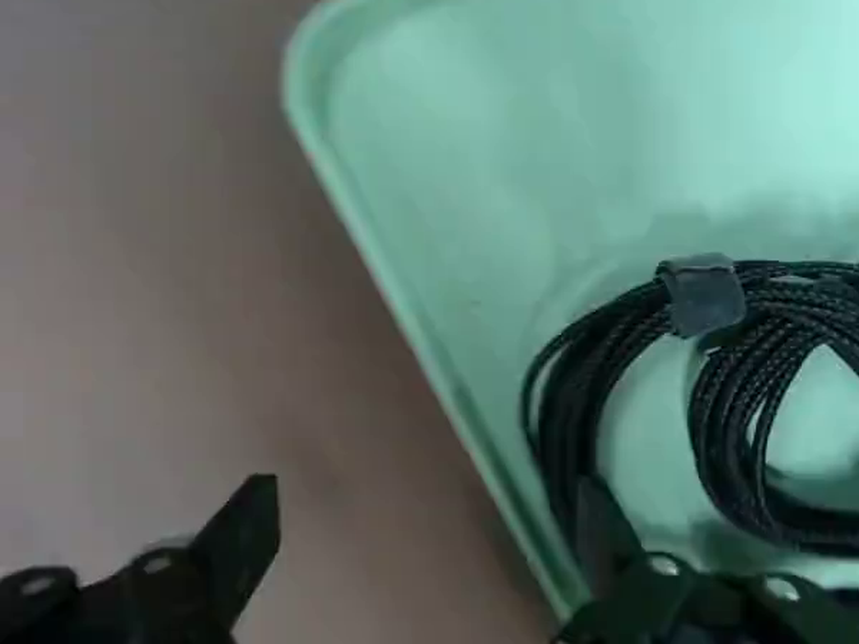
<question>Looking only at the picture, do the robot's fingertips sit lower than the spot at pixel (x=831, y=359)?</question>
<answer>Yes.</answer>
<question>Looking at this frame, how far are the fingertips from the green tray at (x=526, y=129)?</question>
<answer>5.3 inches.</answer>
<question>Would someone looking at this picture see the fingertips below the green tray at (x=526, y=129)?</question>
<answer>Yes.</answer>
